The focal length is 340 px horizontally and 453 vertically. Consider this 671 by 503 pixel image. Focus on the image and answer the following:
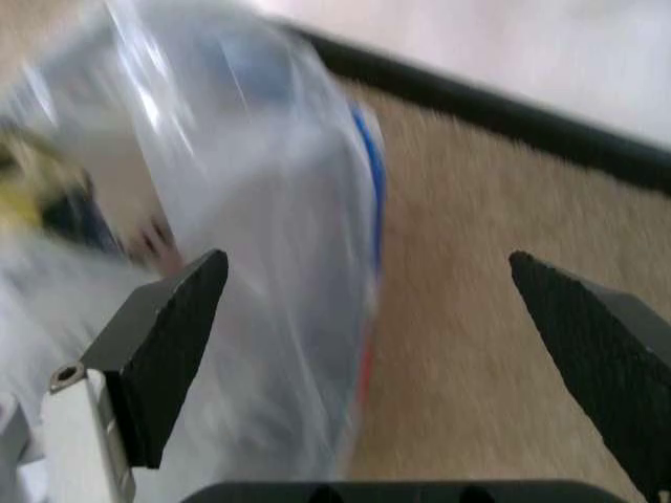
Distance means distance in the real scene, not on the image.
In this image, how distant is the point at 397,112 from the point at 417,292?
0.174 m

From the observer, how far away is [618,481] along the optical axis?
30.9 centimetres

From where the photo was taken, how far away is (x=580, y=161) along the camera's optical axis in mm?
365

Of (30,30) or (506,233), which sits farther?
(30,30)

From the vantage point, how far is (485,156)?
15.64 inches

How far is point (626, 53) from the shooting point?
0.867 ft

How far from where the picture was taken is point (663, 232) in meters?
0.339

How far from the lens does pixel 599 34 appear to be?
0.263 meters

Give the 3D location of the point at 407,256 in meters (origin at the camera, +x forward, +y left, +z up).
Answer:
(0.395, -0.087, -0.002)

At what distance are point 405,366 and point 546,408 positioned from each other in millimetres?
141

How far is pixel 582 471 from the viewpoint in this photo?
0.318 meters

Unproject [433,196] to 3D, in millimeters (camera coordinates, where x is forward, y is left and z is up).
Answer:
(403, -120, 51)

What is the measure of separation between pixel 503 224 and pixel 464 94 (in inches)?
4.63

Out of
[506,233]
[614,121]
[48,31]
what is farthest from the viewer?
[48,31]

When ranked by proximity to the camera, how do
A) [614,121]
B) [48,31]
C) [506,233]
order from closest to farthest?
[614,121]
[506,233]
[48,31]

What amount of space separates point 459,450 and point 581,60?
29.1cm

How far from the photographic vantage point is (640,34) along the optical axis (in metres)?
0.249

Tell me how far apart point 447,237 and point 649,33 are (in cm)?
20.5

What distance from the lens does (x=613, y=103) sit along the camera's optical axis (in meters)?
0.301

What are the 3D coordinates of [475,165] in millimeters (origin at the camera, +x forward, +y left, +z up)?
(399, -168, 78)

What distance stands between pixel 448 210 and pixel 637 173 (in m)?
0.184

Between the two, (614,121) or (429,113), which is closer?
(614,121)
